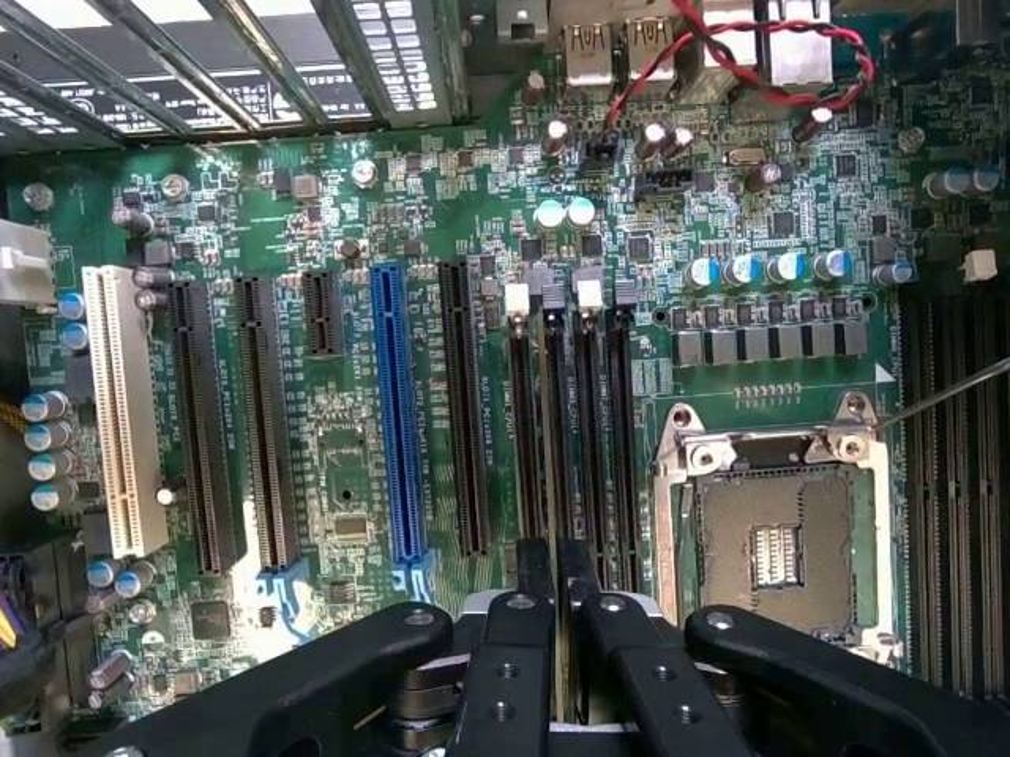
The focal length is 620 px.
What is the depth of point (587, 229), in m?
0.19
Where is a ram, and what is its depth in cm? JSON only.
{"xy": [549, 450], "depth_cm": 19.5}
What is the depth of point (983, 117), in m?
0.20
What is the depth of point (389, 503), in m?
0.19
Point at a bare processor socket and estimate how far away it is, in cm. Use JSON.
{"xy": [781, 544], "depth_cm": 20.0}
